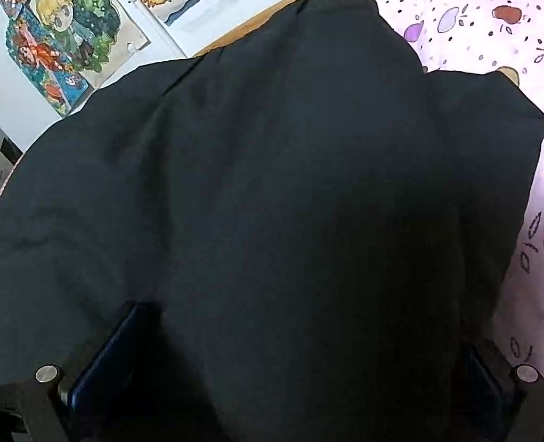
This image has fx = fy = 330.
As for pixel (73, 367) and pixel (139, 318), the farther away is pixel (139, 318).
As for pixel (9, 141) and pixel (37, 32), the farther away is pixel (9, 141).
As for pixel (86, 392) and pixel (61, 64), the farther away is pixel (61, 64).
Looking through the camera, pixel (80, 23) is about 0.58 m away.
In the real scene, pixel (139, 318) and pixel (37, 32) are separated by 0.95 m, point to point.
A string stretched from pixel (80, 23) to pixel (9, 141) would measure 0.83 m.
